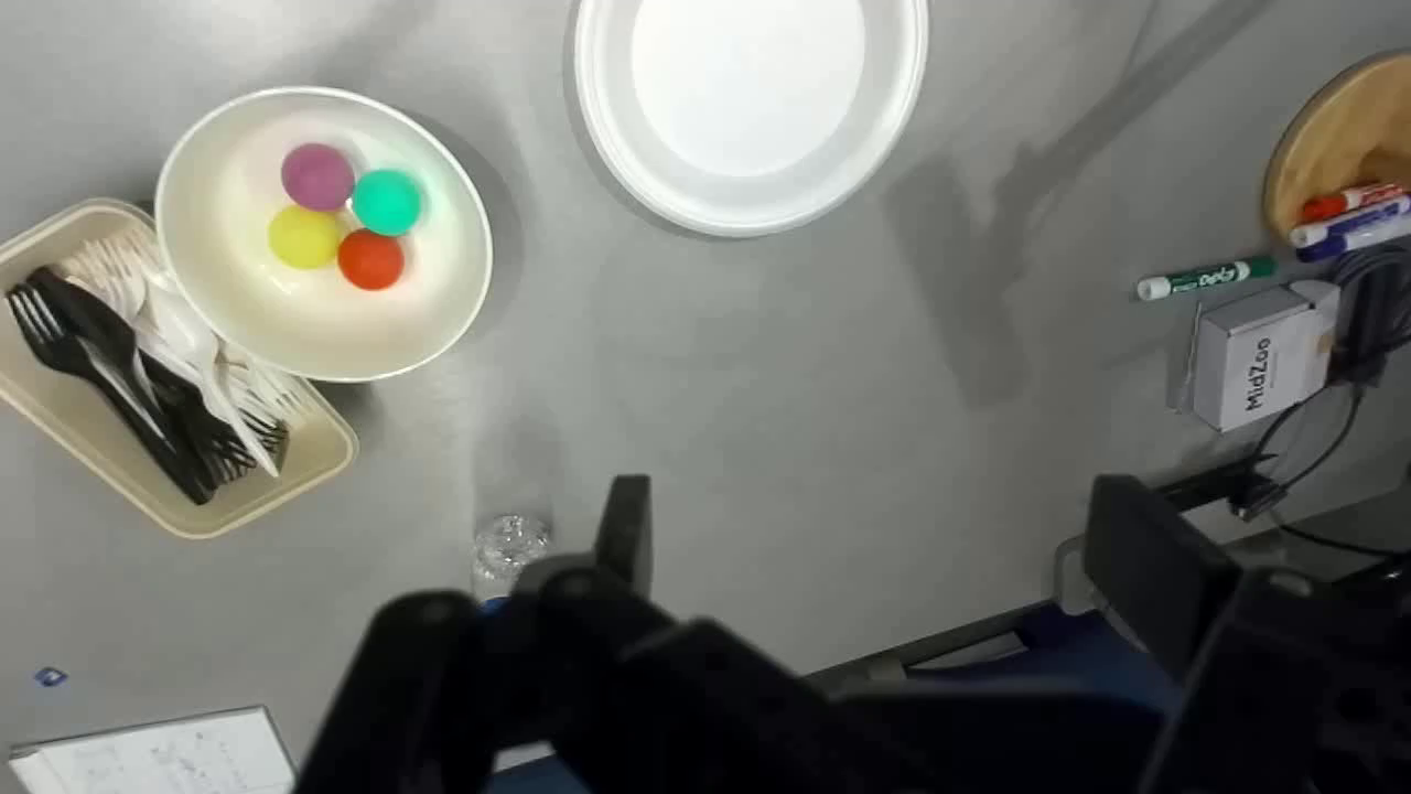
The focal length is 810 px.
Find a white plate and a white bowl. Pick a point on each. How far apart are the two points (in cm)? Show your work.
White plate: at (746, 95), depth ≈ 53.0 cm
White bowl: at (335, 332), depth ≈ 52.5 cm
Difference in the image plane ≈ 30.9 cm
Depth difference = 53.0 − 52.5 = 0.5 cm
Distance = √(difference in the image plane² + depth difference²) = √(30.9² + 0.5²) = 30.9 cm
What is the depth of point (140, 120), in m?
0.47
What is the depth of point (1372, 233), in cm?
63.8
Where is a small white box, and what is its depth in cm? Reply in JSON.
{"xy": [1266, 334], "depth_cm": 67.3}
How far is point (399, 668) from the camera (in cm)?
9.8
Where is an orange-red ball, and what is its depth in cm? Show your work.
Position in the image: (369, 251)
Edges: (339, 251), (401, 270)
Size in pixels = √((401 − 339)² + (270 − 251)²) = 65 px
Actual size ≈ 3.8 cm
Distance = focal length × actual size / size in pixels = 810 × 3.8 / 65 = 47.4 cm
